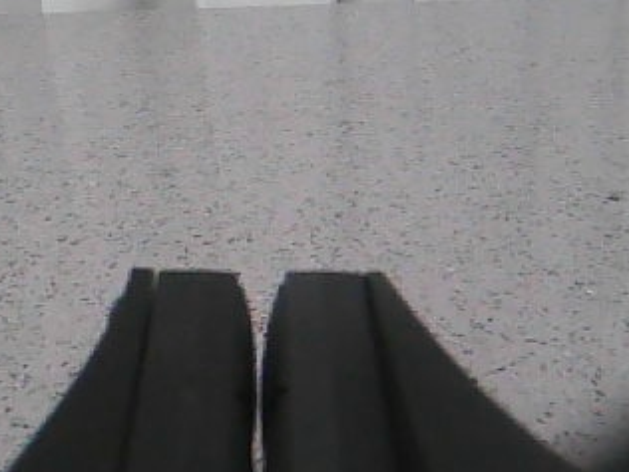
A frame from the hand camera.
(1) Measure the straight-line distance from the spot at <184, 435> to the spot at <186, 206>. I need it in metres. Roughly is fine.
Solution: 0.31
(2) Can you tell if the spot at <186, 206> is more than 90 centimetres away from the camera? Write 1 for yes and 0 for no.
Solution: 0
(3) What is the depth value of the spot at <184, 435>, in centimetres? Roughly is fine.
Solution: 9
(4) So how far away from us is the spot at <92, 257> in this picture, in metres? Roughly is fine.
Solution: 0.36
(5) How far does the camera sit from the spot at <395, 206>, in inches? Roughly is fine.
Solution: 15
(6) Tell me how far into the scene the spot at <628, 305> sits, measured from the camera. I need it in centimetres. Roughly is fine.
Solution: 31
